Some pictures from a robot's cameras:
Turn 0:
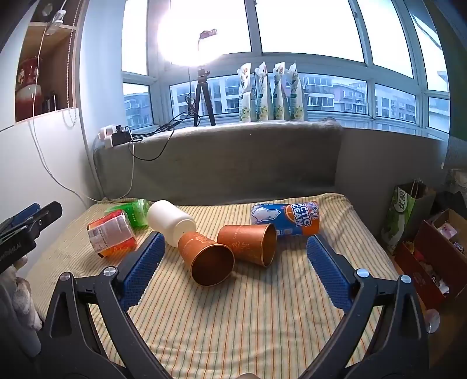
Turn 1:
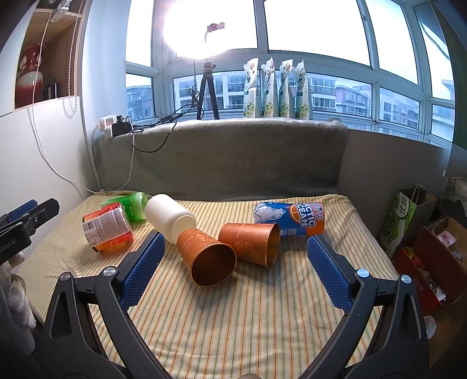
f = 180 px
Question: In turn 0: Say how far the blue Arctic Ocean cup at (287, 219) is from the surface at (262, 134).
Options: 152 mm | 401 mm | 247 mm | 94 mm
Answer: 247 mm

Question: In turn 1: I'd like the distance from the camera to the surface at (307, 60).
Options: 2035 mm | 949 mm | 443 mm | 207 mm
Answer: 949 mm

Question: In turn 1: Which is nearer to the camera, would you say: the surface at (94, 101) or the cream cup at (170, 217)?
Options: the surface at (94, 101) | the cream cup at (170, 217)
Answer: the cream cup at (170, 217)

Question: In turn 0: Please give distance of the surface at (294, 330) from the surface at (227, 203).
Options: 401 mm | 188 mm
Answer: 401 mm

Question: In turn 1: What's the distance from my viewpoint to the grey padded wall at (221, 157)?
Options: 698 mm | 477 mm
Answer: 477 mm

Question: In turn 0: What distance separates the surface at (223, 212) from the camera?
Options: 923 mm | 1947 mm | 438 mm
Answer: 438 mm

